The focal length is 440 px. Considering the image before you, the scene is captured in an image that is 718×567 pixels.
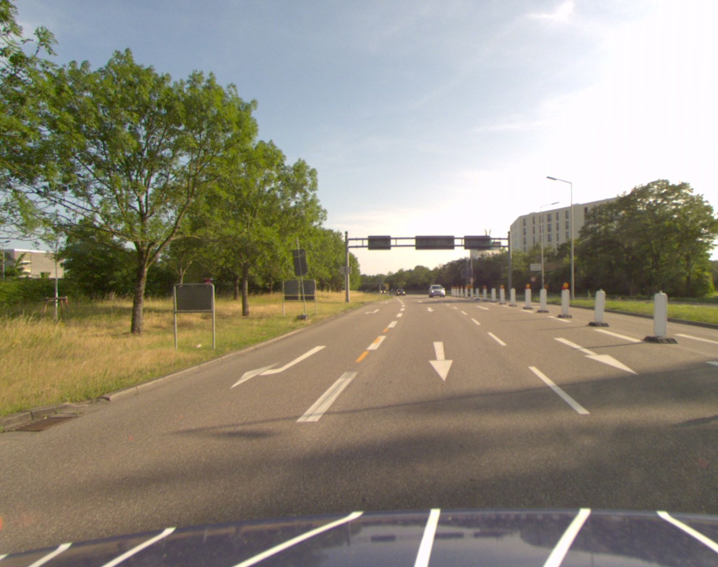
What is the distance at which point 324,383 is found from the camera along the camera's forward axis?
26.6ft

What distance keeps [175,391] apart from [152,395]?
336 mm

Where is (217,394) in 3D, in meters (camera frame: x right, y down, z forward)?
(-2.24, 1.86, 7.89)

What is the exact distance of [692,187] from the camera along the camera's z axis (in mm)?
40897

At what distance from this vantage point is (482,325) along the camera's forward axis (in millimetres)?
16793

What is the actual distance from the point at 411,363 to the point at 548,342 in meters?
4.39

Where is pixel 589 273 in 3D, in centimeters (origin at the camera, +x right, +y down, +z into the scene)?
(3386, -153, 5951)

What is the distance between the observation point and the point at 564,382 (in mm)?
6810

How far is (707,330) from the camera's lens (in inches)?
466

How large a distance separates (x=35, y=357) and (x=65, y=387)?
4.39 meters

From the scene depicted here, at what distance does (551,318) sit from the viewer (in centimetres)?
1796

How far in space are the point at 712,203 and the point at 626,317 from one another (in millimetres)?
30541

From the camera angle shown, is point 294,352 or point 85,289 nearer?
point 294,352

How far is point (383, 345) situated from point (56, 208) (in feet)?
32.8

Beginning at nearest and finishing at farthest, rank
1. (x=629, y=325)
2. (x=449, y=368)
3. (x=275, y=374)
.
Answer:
(x=449, y=368) → (x=275, y=374) → (x=629, y=325)

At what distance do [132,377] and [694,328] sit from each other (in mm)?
15273

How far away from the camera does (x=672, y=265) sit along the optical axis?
4340 cm

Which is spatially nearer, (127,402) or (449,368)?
(127,402)

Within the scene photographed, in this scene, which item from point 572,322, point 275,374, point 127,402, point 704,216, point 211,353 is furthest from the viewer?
point 704,216

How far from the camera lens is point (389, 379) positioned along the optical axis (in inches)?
316

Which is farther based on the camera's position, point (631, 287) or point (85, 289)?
point (631, 287)

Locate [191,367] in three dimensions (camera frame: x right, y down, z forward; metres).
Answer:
(-3.38, 1.77, 10.10)

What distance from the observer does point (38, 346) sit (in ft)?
42.5
